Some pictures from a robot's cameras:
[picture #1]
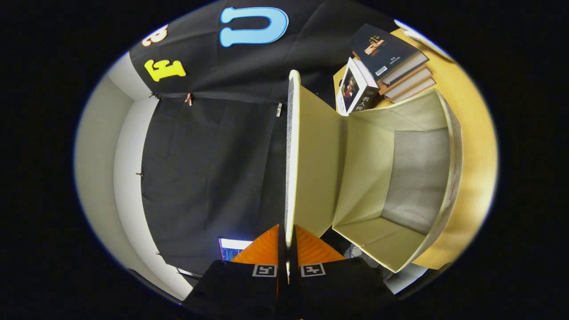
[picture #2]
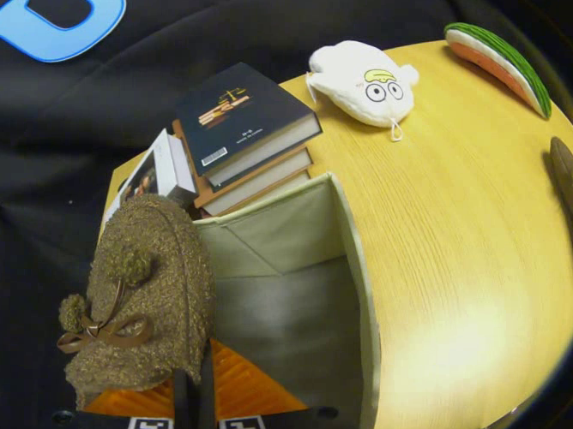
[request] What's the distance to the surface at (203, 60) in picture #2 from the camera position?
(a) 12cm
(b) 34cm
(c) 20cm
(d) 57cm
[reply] d
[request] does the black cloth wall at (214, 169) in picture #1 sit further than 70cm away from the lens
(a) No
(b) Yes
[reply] b
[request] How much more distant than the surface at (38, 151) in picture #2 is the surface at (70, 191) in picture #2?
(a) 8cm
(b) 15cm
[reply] b
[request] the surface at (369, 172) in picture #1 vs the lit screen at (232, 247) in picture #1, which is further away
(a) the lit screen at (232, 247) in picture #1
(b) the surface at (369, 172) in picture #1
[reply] a
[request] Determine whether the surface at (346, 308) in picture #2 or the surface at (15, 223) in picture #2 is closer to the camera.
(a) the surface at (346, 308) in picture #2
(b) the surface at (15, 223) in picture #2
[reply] a
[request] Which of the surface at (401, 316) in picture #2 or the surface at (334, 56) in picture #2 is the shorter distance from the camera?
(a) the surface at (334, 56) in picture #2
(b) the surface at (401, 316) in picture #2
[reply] b
